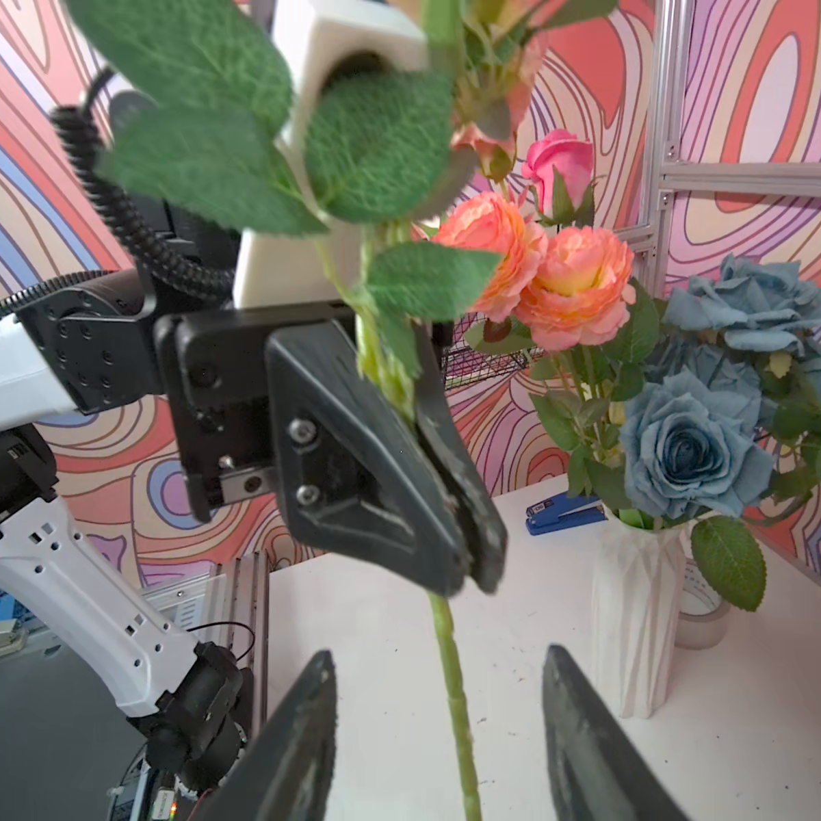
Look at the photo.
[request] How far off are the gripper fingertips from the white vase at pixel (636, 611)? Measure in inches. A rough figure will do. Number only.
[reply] 16
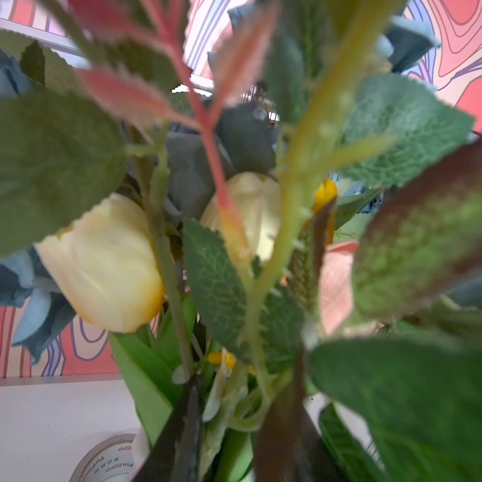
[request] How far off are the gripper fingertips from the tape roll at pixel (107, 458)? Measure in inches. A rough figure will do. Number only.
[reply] 13
